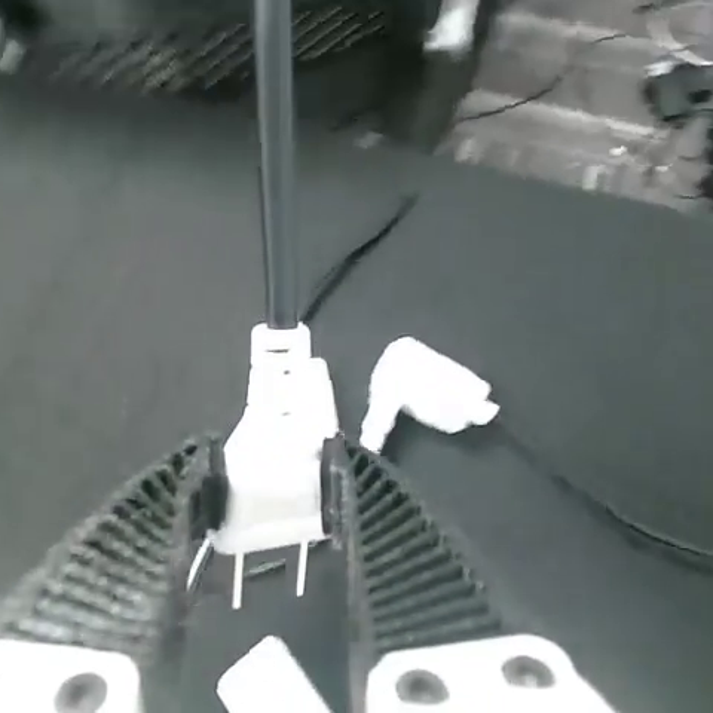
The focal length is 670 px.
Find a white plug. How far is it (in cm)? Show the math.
Pixel: (418, 382)
Endpoints: (406, 338), (429, 425)
Span in pixels = √((429 − 406)² + (425 − 338)²) = 90 px
Physical span ≈ 4.3 cm
Depth = focal length × physical span / span in pixels = 670 × 4.3 / 90 = 32.0 cm
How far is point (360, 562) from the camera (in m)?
0.096
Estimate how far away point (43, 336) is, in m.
0.364
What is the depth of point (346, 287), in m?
0.353
